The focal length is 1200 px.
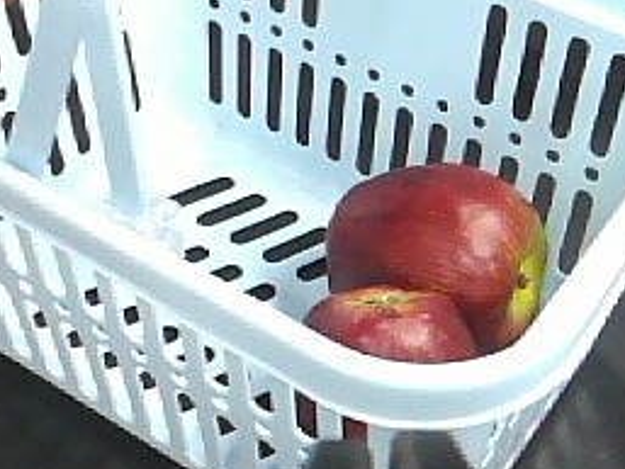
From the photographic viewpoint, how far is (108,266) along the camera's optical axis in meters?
0.326

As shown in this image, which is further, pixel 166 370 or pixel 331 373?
pixel 166 370

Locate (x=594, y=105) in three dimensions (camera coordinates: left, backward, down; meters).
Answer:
(-0.102, -0.428, -0.046)

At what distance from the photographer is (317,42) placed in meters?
0.494

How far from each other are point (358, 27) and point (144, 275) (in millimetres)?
194

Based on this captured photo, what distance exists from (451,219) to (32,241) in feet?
0.476

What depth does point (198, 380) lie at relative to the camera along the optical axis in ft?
1.220

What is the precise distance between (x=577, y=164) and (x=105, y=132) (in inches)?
8.17

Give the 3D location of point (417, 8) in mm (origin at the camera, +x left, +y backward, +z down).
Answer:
(-40, -453, -86)

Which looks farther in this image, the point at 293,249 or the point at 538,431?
the point at 293,249

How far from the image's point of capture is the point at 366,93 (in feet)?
1.626

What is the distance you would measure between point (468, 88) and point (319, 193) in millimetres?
104

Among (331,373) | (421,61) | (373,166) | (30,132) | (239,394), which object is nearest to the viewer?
(331,373)

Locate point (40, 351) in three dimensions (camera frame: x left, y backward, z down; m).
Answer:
(0.097, -0.438, 0.042)

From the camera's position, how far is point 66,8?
0.947 feet

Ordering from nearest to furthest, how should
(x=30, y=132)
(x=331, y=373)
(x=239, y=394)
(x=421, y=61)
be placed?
(x=331, y=373)
(x=30, y=132)
(x=239, y=394)
(x=421, y=61)

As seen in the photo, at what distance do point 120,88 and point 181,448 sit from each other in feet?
0.548

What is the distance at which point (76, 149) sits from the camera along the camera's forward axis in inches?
20.60

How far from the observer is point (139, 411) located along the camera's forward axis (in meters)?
0.417

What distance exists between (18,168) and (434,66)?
0.183 metres

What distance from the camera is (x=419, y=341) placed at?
14.81 inches

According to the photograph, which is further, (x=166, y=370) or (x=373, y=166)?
(x=373, y=166)

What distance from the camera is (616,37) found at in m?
0.406
